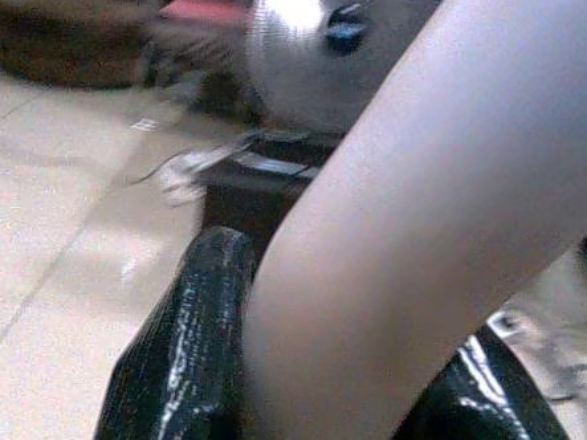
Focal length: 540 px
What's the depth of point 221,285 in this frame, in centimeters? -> 6.6 cm
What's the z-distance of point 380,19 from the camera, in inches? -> 39.7 in
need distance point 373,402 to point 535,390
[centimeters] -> 1.9 cm
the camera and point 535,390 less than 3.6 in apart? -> Yes
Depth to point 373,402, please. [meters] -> 0.061 m
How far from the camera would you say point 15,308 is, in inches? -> 38.9 in
